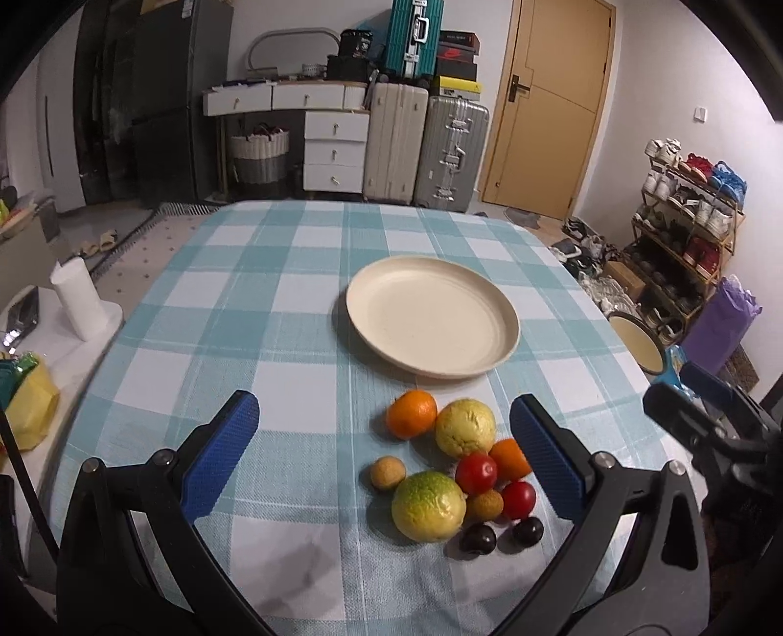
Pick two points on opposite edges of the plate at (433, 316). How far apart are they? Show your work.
Physical size ~ 20.3 cm
Opposite edges: (346, 296), (518, 338)
Size in pixels = sqrt((518 - 346)**2 + (338 - 296)**2) = 177 px
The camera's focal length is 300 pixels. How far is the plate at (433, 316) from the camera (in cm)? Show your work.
Distance = focal length * physical size / size in pixels = 300 * 20.3 / 177 = 34.4 cm
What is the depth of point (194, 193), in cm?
152.2
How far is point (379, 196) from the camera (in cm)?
173.1
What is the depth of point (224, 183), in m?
1.582
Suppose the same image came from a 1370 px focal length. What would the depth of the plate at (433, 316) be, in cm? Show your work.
Distance = focal length * physical size / size in pixels = 1370 * 20.3 / 177 = 157.1 cm
